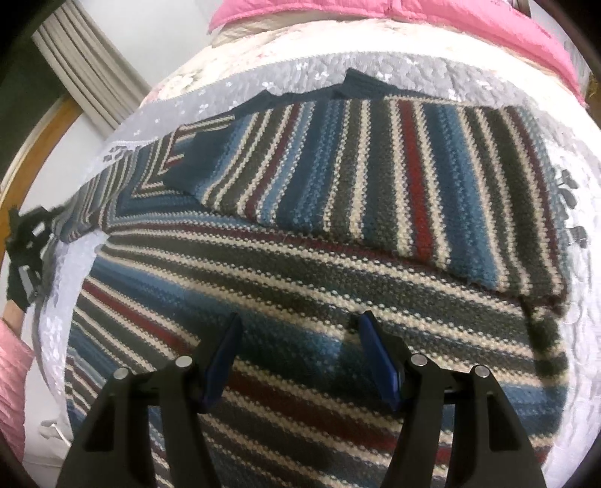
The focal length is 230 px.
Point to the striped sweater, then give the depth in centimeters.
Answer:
(319, 262), 13.9 centimeters

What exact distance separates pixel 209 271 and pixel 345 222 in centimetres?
10.3

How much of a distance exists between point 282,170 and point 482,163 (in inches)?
6.39

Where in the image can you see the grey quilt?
(432, 71)

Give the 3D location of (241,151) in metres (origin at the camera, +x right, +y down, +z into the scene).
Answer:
(-0.059, -0.103, 0.209)

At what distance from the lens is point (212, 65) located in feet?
1.32

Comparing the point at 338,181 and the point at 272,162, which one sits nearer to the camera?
the point at 338,181

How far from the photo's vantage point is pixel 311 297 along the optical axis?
0.13m

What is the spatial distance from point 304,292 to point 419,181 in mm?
107

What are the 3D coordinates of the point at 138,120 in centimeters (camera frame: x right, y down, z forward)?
(-40.3, -33.1, 38.8)

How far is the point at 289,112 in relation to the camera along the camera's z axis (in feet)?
0.67

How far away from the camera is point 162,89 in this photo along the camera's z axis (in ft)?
1.37

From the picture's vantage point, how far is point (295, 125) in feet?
0.64

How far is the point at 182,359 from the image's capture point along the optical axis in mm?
71

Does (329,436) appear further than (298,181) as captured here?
No

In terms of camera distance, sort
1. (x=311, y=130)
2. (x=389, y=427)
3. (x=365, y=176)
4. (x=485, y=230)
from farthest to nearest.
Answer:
(x=311, y=130), (x=365, y=176), (x=485, y=230), (x=389, y=427)

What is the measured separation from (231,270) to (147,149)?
12.45 inches

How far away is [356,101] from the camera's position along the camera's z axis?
18.0cm

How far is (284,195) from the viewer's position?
166mm
